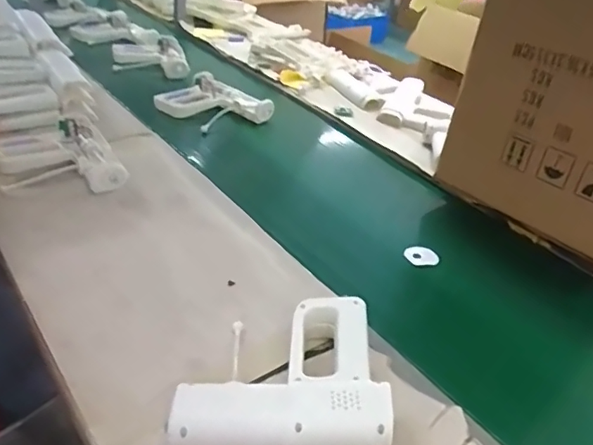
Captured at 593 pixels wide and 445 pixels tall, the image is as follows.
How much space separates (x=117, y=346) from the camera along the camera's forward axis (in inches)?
25.07

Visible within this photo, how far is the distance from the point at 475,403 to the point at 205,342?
0.452 m

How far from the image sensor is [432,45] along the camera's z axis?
1929mm

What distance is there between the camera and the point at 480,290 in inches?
31.76

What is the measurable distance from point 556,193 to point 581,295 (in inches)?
6.28

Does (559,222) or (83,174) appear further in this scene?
(83,174)

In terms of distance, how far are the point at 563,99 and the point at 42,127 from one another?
981 mm

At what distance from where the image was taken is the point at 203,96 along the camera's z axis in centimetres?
134.7

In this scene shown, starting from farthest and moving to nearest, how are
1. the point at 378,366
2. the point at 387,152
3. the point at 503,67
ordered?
the point at 387,152, the point at 503,67, the point at 378,366

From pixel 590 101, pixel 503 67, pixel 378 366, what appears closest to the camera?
pixel 378 366

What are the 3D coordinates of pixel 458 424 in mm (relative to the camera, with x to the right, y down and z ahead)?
(171, 212, 555)

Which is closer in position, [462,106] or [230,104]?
[462,106]

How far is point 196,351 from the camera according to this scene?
0.613 metres

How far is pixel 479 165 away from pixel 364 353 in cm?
48.0

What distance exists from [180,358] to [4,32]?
1066 mm

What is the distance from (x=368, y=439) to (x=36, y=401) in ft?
2.422

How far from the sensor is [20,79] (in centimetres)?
118.7

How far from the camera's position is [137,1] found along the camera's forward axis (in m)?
2.262

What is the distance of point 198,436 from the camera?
49.4 centimetres

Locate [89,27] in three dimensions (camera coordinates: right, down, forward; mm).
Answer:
(-695, -653, 1837)

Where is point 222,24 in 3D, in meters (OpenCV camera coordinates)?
(-0.271, -0.724, 1.999)

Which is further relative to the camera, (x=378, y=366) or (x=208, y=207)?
(x=208, y=207)

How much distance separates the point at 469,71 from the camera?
35.17 inches
